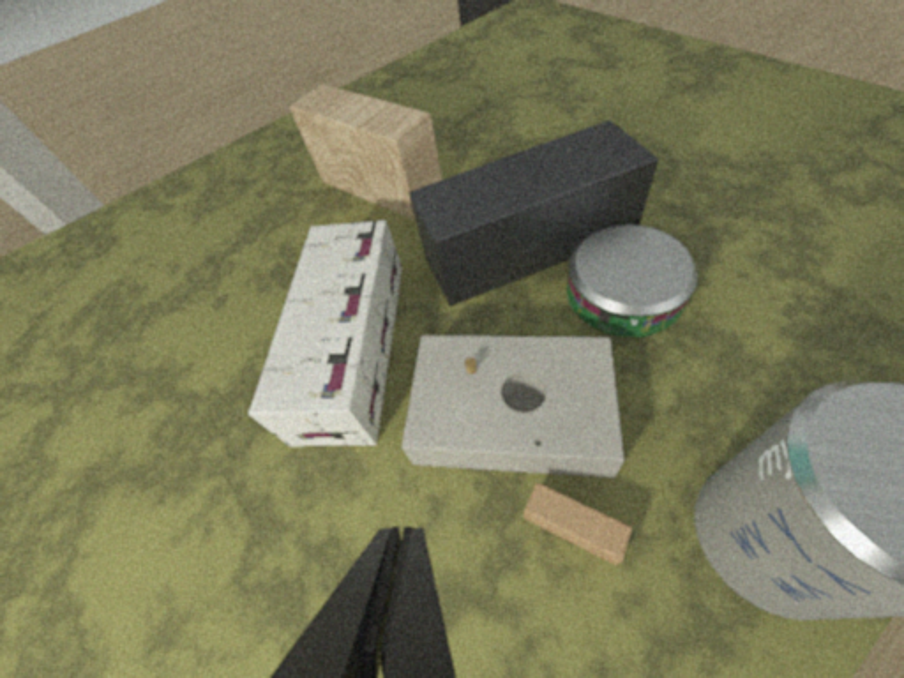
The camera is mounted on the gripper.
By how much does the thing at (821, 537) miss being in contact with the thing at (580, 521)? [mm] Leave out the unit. 36
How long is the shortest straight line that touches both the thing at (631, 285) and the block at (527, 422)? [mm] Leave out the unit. 22
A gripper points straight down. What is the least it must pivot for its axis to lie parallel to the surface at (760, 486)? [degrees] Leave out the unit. 0
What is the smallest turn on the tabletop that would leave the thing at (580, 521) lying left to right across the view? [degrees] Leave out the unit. 28
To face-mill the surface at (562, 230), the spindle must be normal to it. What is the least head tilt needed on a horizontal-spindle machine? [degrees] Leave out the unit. 0
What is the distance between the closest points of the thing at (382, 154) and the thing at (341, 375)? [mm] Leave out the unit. 61
